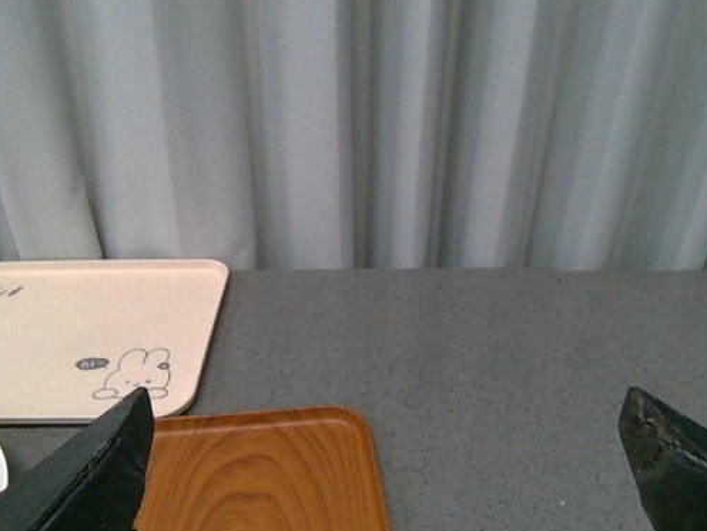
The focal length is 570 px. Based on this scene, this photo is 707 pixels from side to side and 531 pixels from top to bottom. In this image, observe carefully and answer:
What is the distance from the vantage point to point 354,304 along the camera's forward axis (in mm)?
649

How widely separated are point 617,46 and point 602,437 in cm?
40.8

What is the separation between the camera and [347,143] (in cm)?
64.3

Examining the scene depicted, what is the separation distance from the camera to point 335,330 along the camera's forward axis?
1.976 feet

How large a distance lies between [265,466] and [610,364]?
13.52 inches

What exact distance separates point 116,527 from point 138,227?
642 mm

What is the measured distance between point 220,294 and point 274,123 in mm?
202

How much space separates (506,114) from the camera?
642mm

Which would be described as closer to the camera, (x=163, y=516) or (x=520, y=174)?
(x=163, y=516)

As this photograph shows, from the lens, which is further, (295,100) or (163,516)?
(295,100)

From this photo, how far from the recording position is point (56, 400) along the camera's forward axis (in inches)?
19.65

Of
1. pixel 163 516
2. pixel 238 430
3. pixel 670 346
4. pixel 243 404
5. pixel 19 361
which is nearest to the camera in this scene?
pixel 163 516

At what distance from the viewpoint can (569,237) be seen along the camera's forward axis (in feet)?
2.392

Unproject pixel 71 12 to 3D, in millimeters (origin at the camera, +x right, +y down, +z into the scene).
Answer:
(-289, -260, 569)

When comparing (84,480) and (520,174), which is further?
(520,174)

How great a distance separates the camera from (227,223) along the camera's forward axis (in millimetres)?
681

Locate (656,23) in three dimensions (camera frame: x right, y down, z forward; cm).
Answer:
(30.8, -24.6, 59.1)

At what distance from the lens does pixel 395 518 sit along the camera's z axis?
1.320 feet

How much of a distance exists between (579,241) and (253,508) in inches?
20.44

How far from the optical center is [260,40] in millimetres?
594

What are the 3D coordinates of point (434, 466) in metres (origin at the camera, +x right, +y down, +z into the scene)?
(0.063, 0.157, 0.444)

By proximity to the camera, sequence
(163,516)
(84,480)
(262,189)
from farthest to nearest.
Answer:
(262,189), (163,516), (84,480)

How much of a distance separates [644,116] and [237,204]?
1.553ft
